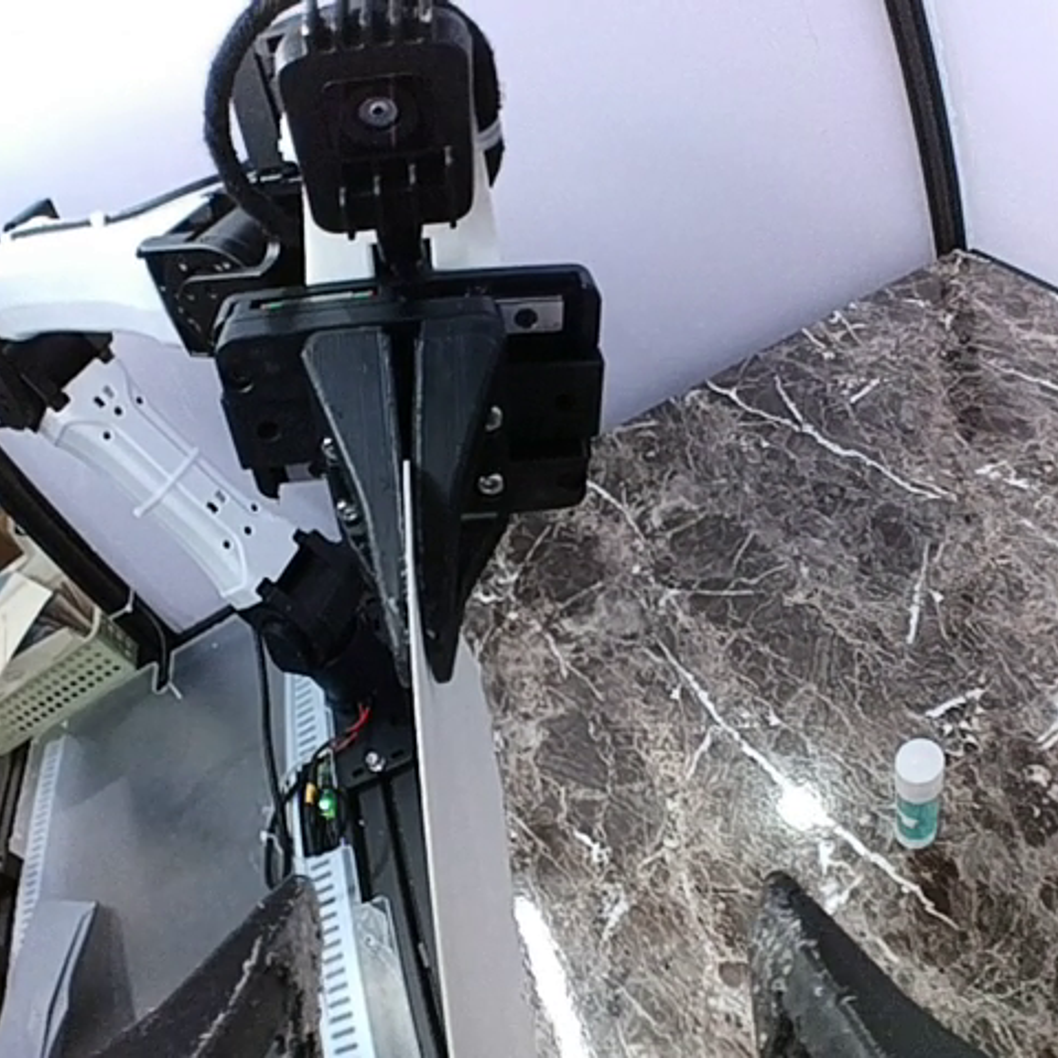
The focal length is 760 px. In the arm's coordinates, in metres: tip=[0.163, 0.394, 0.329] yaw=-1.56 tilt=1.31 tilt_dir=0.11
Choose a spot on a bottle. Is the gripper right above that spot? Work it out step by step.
Bottle: at (918, 759)
Going straight down, the gripper lands: below the image
Gap right in the image ≈ 0.095 m
Gap up in the image ≈ 0.122 m
Image right, in the arm's axes = (cos(yaw), sin(yaw)) = (cos(-1.56), sin(-1.56)) = (0.011, -1.000)
Image up, in the arm's axes = (-sin(yaw), cos(yaw)) = (1.000, 0.011)
Move = gap right × image right + gap up × image up = 0.095 × (0.011, -1.000) + 0.122 × (1.000, 0.011) = (0.123, -0.094) m
Goal = tip + move = (0.163, 0.394) + (0.123, -0.094) = (0.286, 0.300) m
Length of the move = √(0.123² + (-0.094)²) = 0.155 m
Lined up (within 0.02 m)? 0.155 ≥ 0.02, so no
